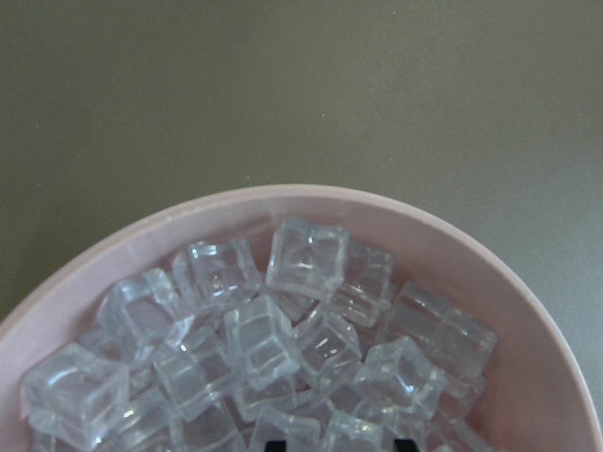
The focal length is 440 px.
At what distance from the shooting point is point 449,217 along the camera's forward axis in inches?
9.78

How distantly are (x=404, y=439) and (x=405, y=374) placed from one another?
2.2 centimetres

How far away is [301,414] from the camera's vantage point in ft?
0.546

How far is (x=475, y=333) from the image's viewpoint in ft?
0.541

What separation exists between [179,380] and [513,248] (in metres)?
0.201

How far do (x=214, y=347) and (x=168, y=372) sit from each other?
0.69 inches

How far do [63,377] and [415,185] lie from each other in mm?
190

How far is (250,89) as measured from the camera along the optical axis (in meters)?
0.229

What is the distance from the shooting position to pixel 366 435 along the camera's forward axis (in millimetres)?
161

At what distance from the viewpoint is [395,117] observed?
0.807 ft

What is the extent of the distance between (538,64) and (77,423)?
303 millimetres

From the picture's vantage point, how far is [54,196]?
20.2cm

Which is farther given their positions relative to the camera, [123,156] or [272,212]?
[123,156]

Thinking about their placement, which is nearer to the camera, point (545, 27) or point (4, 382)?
point (4, 382)

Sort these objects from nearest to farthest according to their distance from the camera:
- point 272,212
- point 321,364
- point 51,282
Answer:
point 51,282, point 272,212, point 321,364

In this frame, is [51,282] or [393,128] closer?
[51,282]

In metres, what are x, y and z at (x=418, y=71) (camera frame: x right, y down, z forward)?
(0.067, -0.089, 0.252)

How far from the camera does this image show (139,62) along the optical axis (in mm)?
217

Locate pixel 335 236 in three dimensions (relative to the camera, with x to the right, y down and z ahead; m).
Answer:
(0.012, 0.004, 0.152)

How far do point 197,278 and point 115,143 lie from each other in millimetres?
99

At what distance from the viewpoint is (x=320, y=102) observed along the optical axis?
23.7 centimetres

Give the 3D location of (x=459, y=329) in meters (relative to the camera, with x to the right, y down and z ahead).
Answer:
(0.060, 0.040, 0.166)

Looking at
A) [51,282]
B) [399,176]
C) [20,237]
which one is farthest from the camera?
[399,176]
